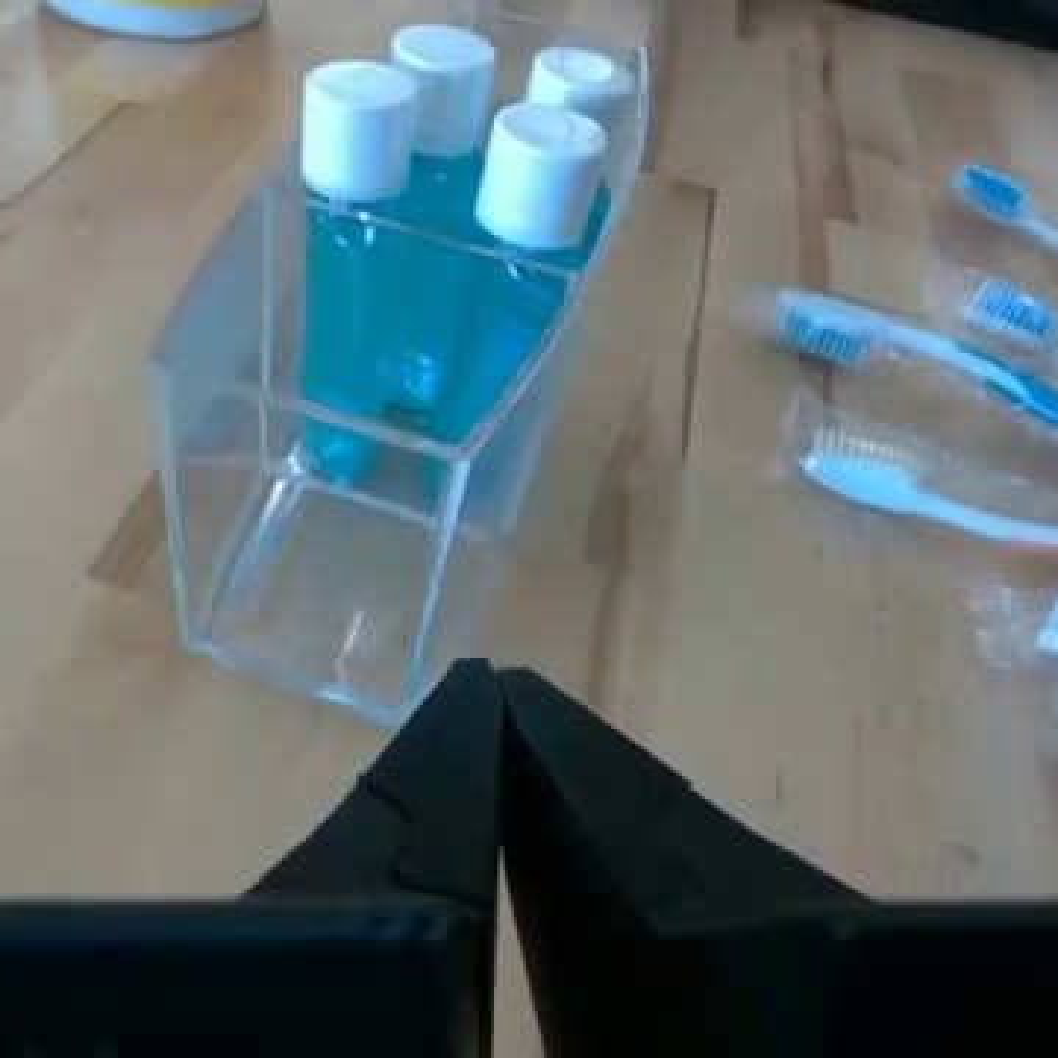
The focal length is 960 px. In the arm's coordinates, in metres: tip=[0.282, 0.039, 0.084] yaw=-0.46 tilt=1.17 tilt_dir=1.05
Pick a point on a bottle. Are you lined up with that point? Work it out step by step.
Bottle: pixel (357, 92)
Spot straight below the gripper: (399, 986)
Offset right in the picture ≈ -0.024 m
Offset up in the picture ≈ 0.129 m
Picture right, in the arm's axes = (cos(yaw), sin(yaw)) = (cos(-0.46), sin(-0.46)) = (0.896, -0.444)
Picture up, in the arm's axes = (-sin(yaw), cos(yaw)) = (0.444, 0.896)
Move = offset right · picture right + offset up · picture up = -0.024 · (0.896, -0.444) + 0.129 · (0.444, 0.896) = (0.036, 0.126) m
New position = tip + move = (0.282, 0.039) + (0.036, 0.126) = (0.318, 0.165) m
Distance to move = √(0.036² + 0.126²) = 0.131 m
Lined up (within 0.02 m)? 0.131 ≥ 0.02, so no
